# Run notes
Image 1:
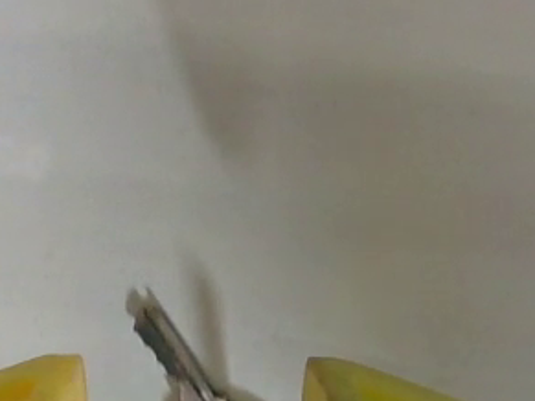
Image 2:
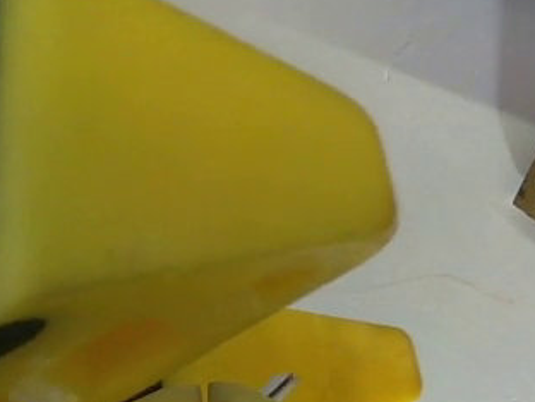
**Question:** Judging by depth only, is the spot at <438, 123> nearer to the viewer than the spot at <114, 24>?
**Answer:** nope

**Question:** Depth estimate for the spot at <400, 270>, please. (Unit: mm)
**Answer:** approximately 218 mm

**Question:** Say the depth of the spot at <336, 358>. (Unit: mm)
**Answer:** approximately 144 mm

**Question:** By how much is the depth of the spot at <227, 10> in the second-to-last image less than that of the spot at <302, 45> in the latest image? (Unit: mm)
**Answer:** 142 mm

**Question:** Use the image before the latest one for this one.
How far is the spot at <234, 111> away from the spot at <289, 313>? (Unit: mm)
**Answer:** approximately 32 mm

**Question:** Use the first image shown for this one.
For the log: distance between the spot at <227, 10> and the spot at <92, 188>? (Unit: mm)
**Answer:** approximately 31 mm

